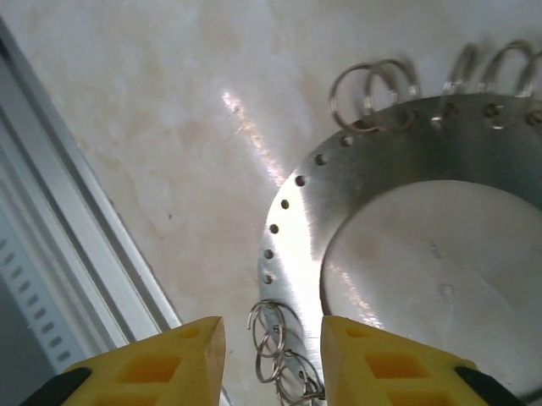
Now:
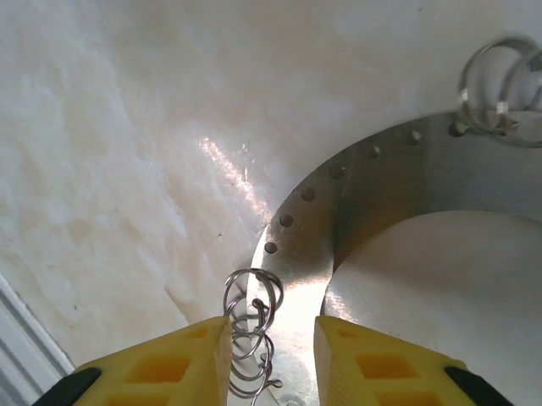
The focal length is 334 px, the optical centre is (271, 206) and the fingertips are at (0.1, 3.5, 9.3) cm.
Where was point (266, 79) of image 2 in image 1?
out of view
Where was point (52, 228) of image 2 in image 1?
[163, 131]
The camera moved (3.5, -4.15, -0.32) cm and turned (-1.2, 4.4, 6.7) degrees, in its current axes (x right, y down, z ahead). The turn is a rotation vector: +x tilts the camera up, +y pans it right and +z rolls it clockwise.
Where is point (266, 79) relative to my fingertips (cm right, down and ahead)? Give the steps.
In image 1: out of view, so can't triangulate
Depth by eye ~ 10.5 cm
Right of the camera = (x - centre x) * depth / focal length = (266 - 271) * 10.5 / 334 = -0.2 cm
Down from the camera = (y - centre y) * depth / focal length = (79 - 206) * 10.5 / 334 = -4.0 cm
From the fingertips = (right, down, depth) - fingertips = (-0.2, -4.0, 10.5) - (0.1, 3.5, 9.3) = (-0.3, -7.5, 1.2) cm
Would closing now pinch that exact spot? no
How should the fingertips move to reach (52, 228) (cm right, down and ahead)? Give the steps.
In image 1: (163, 131)
Lens distortion: small
Without the rotation = (163, 131) rotated by (1.2, -4.4, -6.7) degrees = (125, 136)
Disparity in y = 136 - 228 = -92 px
Pixels from centre = 136 - 206 = -70 px
Depth = (focal length * move down - pixels from centre * move ahead) / disparity = (334 * (-4.15) - (-70) * (-0.32)) / (-92) = (-1386.1 - 22.4) / (-92) = -1408.5 / (-92) = 15.3 cm
Right of the camera = (x - centre x) * depth / focal length = (52 - 271) * 15.3 / 334 = -10.0 cm
Down from the camera = (y - centre y) * depth / focal length = (228 - 206) * 15.3 / 334 = 1.0 cm
From the fingertips = (right, down, depth) - fingertips = (-10.0, 1.0, 15.3) - (0.1, 3.5, 9.3) = (-10.1, -2.5, 6.0) cm
Would closing now pinch that exact spot? no
